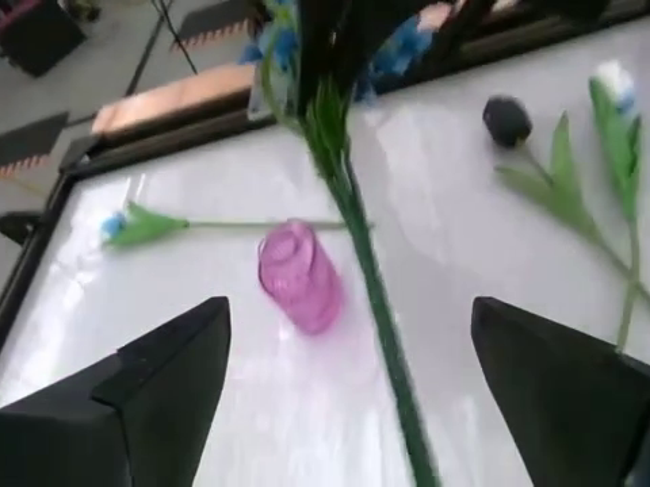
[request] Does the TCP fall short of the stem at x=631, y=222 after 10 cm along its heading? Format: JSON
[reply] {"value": true}
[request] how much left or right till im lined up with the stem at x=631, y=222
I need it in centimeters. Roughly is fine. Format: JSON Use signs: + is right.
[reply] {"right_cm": 21}
